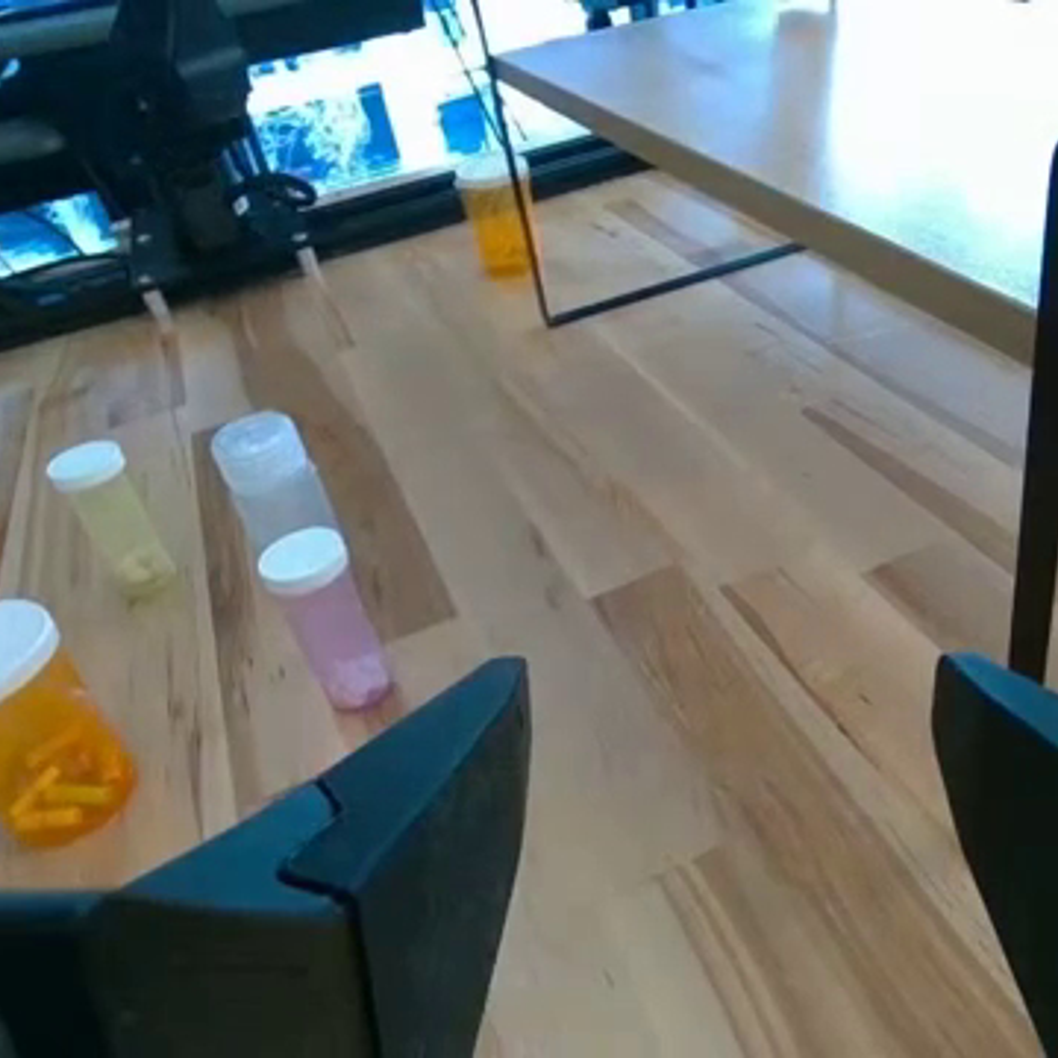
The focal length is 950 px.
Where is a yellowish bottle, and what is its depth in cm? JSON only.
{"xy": [86, 471], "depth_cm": 36.2}
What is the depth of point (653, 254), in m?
0.628
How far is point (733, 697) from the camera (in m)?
0.306
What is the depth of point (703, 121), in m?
0.310
